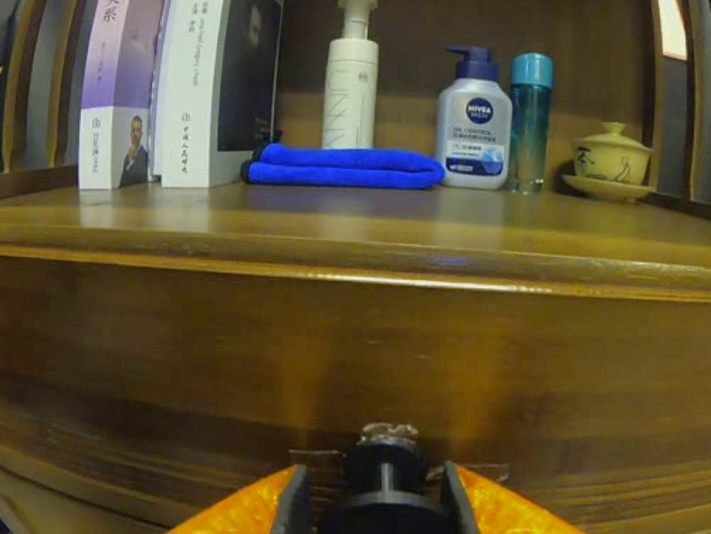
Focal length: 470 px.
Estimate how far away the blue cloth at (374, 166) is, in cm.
32.9
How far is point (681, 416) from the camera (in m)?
0.132
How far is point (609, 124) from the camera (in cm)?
38.5
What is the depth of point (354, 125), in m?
0.351
